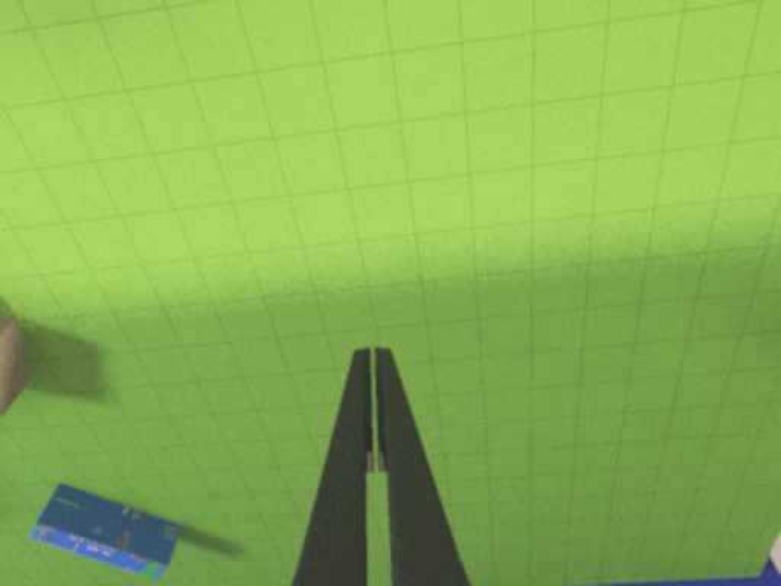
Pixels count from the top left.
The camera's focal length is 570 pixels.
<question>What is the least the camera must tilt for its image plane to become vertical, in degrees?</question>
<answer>~54 deg</answer>
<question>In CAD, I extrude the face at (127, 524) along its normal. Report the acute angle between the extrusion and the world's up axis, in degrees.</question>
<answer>~90 deg</answer>
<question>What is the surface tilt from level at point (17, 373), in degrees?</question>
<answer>~90 deg</answer>
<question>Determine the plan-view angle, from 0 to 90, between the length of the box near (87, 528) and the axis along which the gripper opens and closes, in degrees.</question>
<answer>~34 deg</answer>
